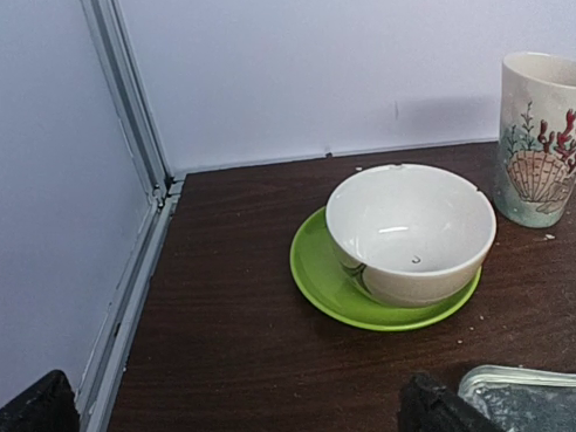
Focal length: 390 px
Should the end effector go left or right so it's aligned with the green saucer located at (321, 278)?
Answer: right
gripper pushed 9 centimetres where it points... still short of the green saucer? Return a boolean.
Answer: true
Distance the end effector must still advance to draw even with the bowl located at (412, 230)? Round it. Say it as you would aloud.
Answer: nineteen centimetres
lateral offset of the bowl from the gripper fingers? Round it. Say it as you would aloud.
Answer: right: fourteen centimetres
